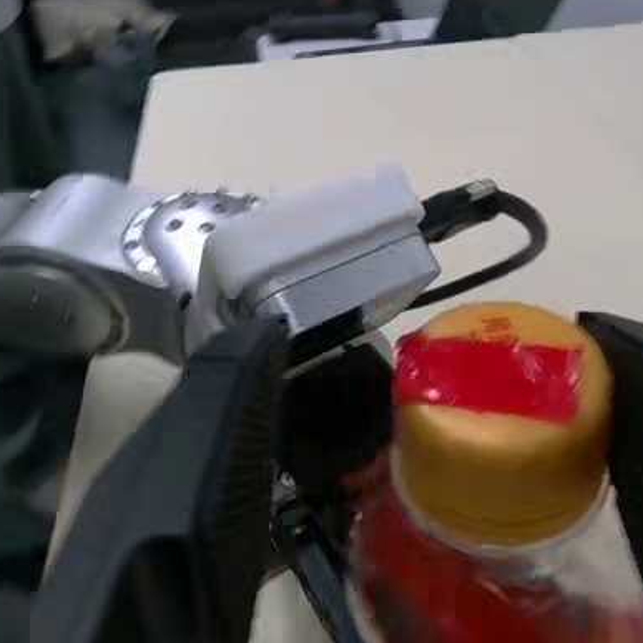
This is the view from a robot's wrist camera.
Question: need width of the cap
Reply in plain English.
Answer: About 0.028 m, judging by the image.

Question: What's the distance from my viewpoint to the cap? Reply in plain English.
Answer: Somewhere near 0.086 m.

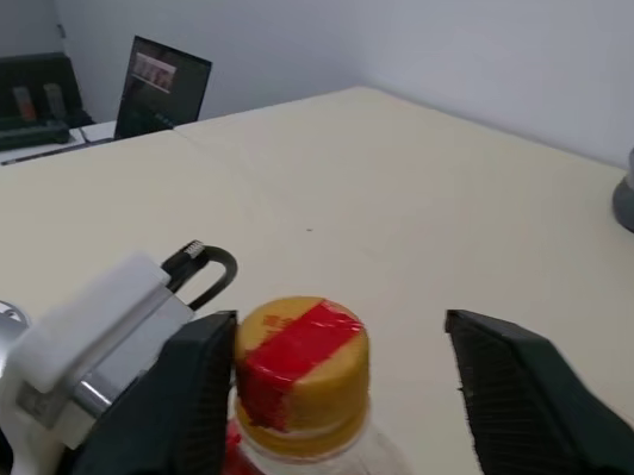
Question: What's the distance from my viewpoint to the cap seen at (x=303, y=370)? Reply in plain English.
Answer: Somewhere near 0.088 m.

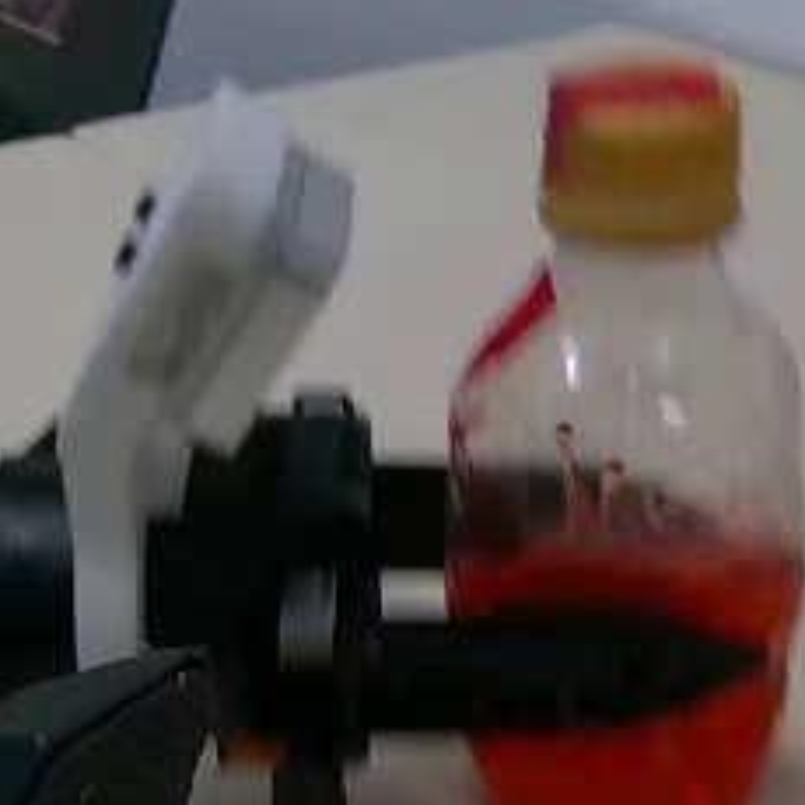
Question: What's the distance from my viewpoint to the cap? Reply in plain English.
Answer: Somewhere near 0.198 m.

